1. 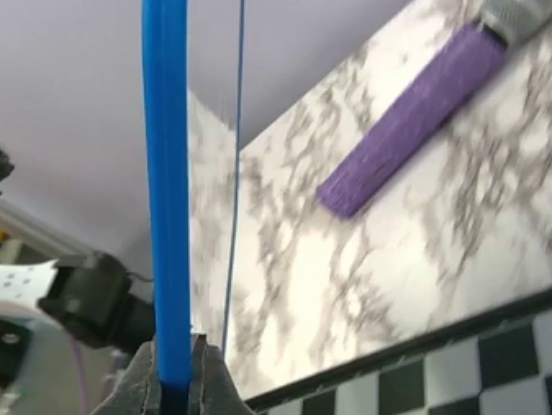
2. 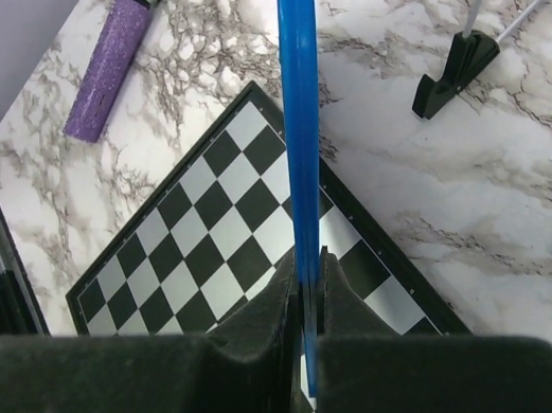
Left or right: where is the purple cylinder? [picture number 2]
Left
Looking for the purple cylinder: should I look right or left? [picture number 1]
Right
